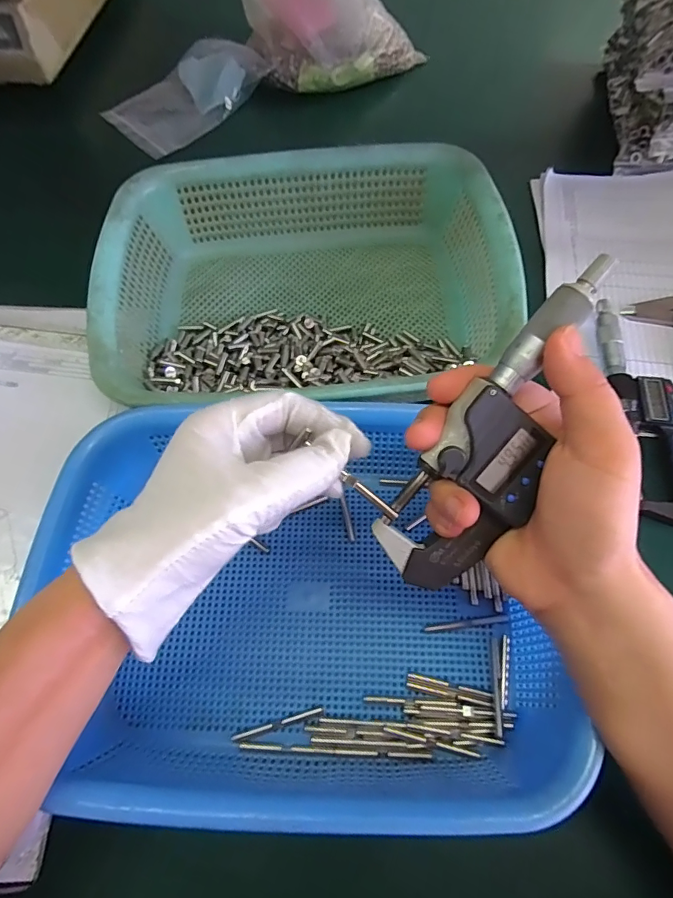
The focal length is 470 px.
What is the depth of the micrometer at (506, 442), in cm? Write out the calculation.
Edges: (612, 261), (401, 577)
Real size ≈ 16.4 cm
Size in the image = √((612 − 401)² + (577 − 261)²) = 380 px
Depth = focal length × real size / size in the image = 470 × 16.4 / 380 = 20.3 cm
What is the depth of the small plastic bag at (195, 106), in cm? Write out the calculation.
Edges: (130, 141), (252, 48)
Real size ≈ 18.4 cm
Size in the image = √((252 − 130)² + (141 − 48)²) = 153 px
Depth = focal length × real size / size in the image = 470 × 18.4 / 153 = 56.5 cm
